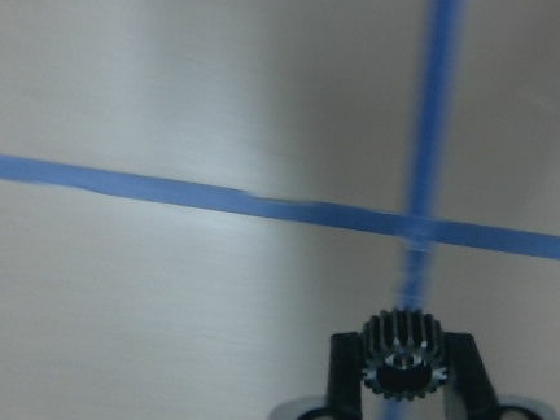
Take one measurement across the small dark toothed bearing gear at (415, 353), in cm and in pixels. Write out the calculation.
Real size ≈ 1.9 cm
Edges: (365, 355), (444, 353)
Size in the image = sqrt((444 - 365)^2 + (355 - 353)^2) = 79 px
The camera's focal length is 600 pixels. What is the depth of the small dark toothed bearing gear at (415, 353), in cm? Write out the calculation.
Depth = focal length * real size / size in the image = 600 * 1.9 / 79 = 14.4 cm
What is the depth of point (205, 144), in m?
0.218
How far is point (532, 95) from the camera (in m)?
0.205
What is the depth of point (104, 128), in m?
0.218
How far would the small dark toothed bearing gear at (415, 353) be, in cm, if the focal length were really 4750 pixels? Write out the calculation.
Depth = focal length * real size / size in the image = 4750 * 1.9 / 79 = 114.2 cm
